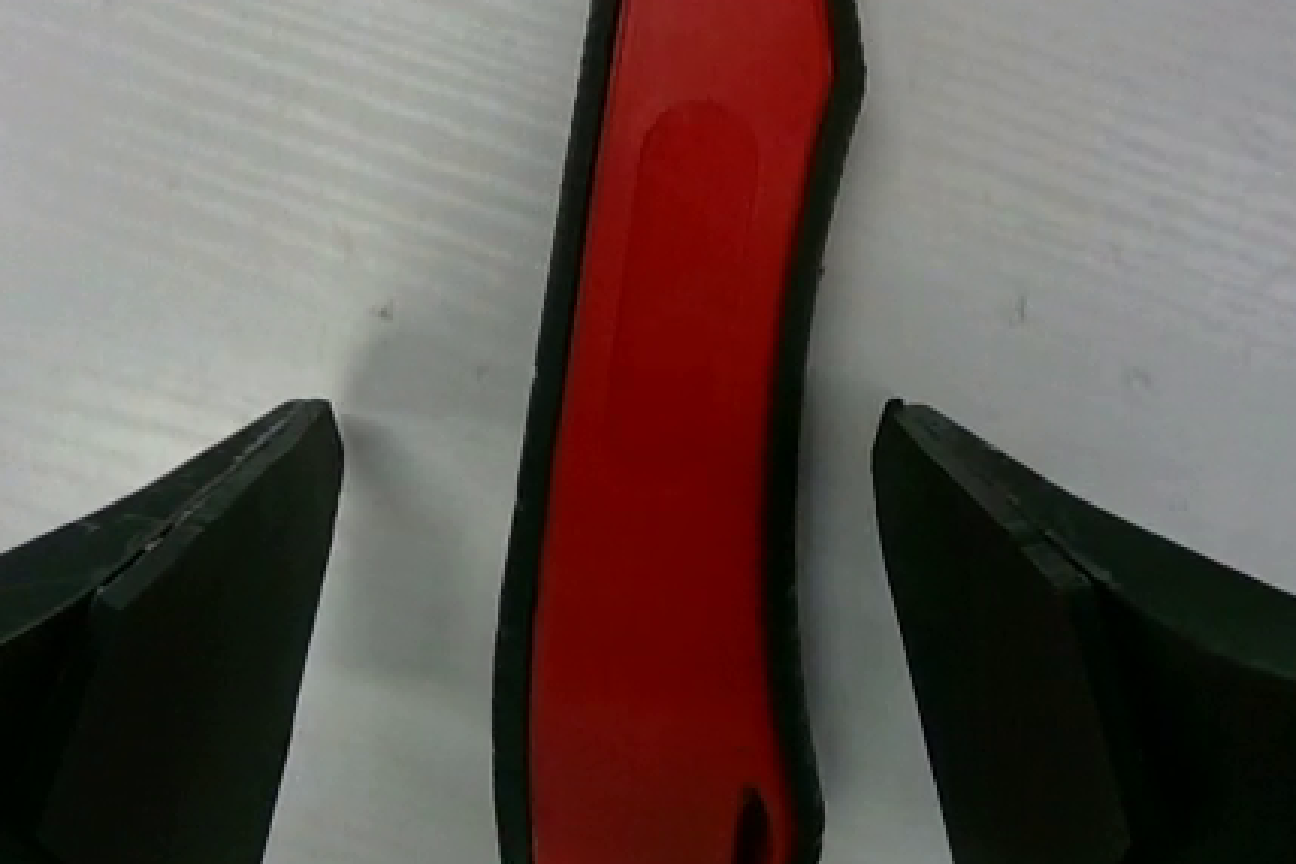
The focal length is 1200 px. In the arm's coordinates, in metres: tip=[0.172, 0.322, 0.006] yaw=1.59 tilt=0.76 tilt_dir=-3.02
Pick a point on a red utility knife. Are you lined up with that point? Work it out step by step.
Red utility knife: at (654, 744)
Spot straight below the gripper: (600, 430)
Error right in the picture ~ 0.008 m
Error up in the picture ~ -0.032 m
Picture right, in the arm's axes = (cos(yaw), sin(yaw)) = (cos(1.59), sin(1.59)) = (-0.019, 1.000)
Picture up, in the arm's axes = (-sin(yaw), cos(yaw)) = (-1.000, -0.019)
Move = error right * picture right + error up * picture up = 0.008 * (-0.019, 1.000) + (-0.032) * (-1.000, -0.019) = (0.032, 0.009) m
Goal = tip + move = (0.172, 0.322) + (0.032, 0.009) = (0.204, 0.331) m
Distance to move = sqrt(0.032**2 + 0.009**2) = 0.033 m
Lined up (within 0.02 m)? 0.033 >= 0.02, so no
